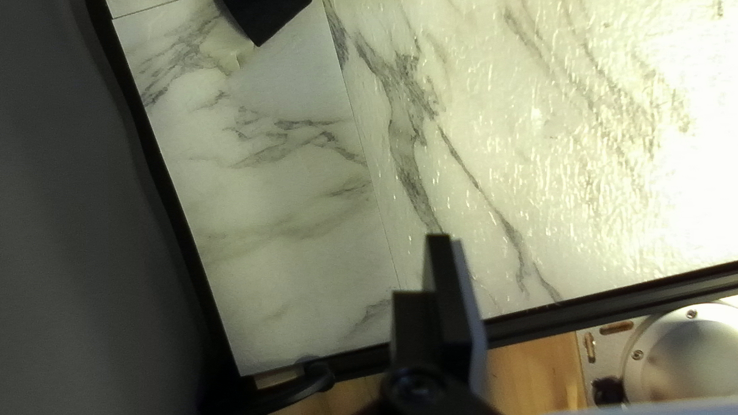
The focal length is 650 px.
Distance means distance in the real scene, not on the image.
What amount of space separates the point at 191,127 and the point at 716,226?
424 millimetres

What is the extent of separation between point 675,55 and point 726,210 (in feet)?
0.43

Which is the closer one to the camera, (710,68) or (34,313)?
(34,313)

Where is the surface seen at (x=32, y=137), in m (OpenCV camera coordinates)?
(-0.203, -0.042, 0.411)

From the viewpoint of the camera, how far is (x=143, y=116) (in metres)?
0.53

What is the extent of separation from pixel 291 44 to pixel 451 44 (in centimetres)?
11.9

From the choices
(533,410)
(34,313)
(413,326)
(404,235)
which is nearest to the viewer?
(413,326)

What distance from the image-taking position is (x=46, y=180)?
0.41 m

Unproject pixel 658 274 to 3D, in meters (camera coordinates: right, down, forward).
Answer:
(0.239, 0.055, 0.551)

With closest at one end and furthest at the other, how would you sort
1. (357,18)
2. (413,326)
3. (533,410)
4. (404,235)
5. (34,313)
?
(413,326) < (34,313) < (357,18) < (404,235) < (533,410)

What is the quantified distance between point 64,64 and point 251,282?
0.21 metres

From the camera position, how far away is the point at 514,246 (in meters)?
0.55

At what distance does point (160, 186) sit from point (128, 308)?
4.41 inches

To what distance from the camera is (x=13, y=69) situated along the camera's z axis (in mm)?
412

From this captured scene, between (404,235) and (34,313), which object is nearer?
(34,313)

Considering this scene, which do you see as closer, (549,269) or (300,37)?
(300,37)

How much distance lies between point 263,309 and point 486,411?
482 mm

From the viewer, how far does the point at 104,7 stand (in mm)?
508

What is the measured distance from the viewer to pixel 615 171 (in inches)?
20.89

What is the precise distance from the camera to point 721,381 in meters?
0.45

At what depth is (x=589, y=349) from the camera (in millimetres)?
570

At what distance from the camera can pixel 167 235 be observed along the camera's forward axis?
1.783ft

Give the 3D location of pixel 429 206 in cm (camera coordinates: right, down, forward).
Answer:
(4.8, 0.0, 54.1)
